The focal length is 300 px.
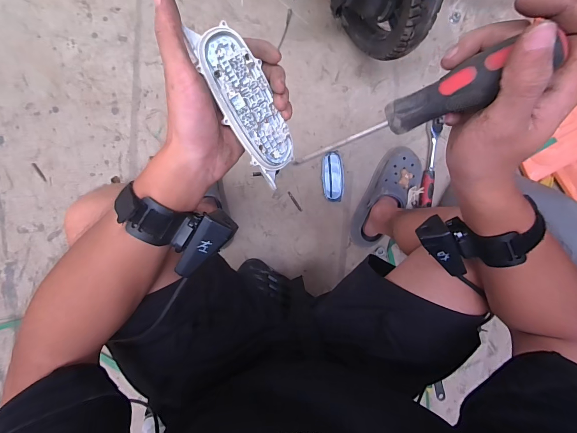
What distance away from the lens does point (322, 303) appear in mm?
515

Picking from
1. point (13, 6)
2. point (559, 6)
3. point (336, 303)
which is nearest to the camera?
point (559, 6)

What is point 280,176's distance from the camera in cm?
77.3

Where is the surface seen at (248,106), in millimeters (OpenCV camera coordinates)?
(-35, -97, 263)

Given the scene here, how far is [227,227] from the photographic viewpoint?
0.919 feet

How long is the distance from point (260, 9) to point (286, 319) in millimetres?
729

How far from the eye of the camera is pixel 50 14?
696mm

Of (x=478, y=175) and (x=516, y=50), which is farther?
(x=478, y=175)

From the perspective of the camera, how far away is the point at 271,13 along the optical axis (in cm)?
74.0

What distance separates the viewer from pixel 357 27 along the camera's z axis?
68.9 centimetres

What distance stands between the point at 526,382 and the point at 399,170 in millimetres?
553

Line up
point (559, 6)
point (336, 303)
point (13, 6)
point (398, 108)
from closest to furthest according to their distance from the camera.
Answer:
point (559, 6)
point (398, 108)
point (336, 303)
point (13, 6)

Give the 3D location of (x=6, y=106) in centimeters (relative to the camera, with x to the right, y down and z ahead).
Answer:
(-66.1, -25.6, 69.8)

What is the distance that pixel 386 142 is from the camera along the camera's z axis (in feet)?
2.557

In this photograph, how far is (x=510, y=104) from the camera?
0.179m

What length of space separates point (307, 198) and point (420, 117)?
1.863 feet

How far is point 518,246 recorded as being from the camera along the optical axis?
10.40 inches

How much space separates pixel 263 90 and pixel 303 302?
1.267 feet

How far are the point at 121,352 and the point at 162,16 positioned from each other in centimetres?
36.9

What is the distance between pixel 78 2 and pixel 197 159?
0.775 meters

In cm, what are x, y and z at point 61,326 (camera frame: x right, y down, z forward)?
(-19.2, 9.3, 25.1)

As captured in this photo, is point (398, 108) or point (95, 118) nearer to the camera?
point (398, 108)

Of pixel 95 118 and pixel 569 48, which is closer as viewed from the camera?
pixel 569 48
